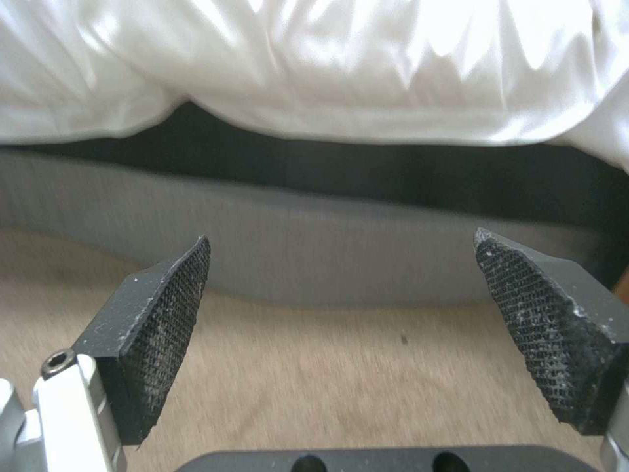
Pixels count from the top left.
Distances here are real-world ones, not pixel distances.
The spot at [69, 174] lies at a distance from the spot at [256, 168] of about 347 mm.
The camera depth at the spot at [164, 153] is 526 mm.
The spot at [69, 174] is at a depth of 569 mm.
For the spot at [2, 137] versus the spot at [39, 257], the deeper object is the spot at [39, 257].
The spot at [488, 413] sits 558 mm from the camera.
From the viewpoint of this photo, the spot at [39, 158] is 565 mm away.
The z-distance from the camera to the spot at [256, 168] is 538 mm.
